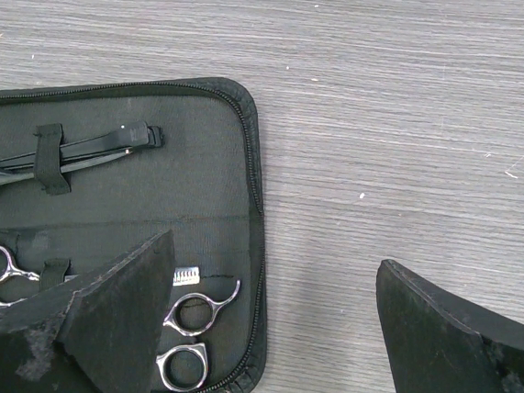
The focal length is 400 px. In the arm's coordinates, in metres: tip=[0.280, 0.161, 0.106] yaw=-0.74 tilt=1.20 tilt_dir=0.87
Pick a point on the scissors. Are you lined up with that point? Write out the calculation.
Scissors: at (195, 349)
Going straight down, the gripper lands at: (286, 298)
Offset right in the picture ≈ -0.050 m
Offset up in the picture ≈ -0.030 m
Picture right, in the arm's axes = (cos(yaw), sin(yaw)) = (cos(-0.74), sin(-0.74)) = (0.738, -0.674)
Picture up, in the arm's axes = (-sin(yaw), cos(yaw)) = (0.674, 0.738)
Move = offset right × picture right + offset up × picture up = -0.050 × (0.738, -0.674) + (-0.030) × (0.674, 0.738) = (-0.057, 0.012) m
New position = tip + move = (0.280, 0.161) + (-0.057, 0.012) = (0.223, 0.173) m
Distance to move = √((-0.057)² + 0.012²) = 0.058 m
Lined up (within 0.02 m)? 0.058 ≥ 0.02, so no
